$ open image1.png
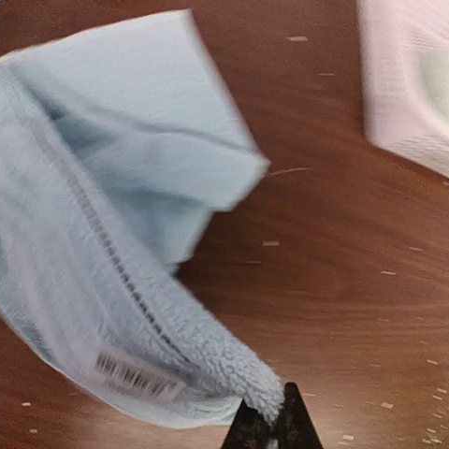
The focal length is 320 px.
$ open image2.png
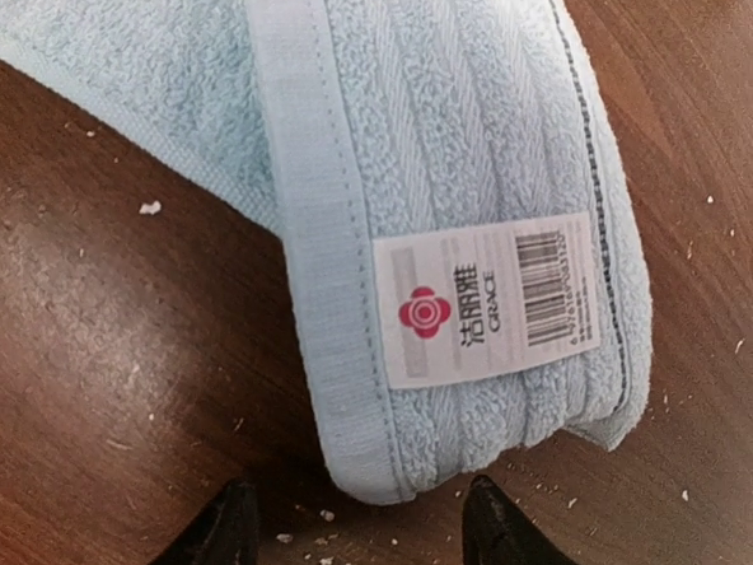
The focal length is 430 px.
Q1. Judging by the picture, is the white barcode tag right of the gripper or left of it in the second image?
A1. Right.

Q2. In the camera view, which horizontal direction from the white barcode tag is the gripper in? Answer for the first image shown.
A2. Right.

